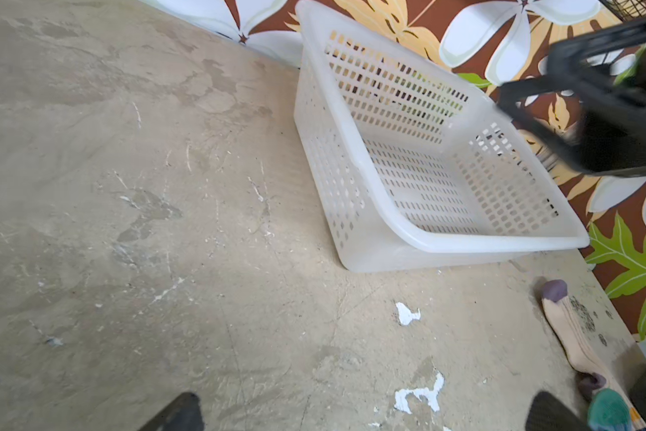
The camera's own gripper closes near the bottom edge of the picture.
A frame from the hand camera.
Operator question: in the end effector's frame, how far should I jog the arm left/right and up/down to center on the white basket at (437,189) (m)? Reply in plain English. Aligning the claw with the white basket at (437,189) in the gripper's frame takes 0.096 m right and 0.085 m down.
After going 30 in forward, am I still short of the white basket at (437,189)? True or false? false
